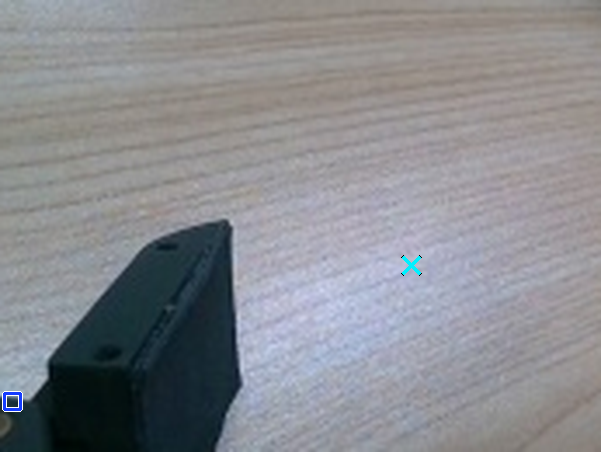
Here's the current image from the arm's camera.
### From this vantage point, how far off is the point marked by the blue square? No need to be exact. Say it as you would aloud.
sixty-nine millimetres

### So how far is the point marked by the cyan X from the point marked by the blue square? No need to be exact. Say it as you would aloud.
seventy-two millimetres

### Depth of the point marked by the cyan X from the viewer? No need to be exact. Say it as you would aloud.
one hundred twenty-six millimetres

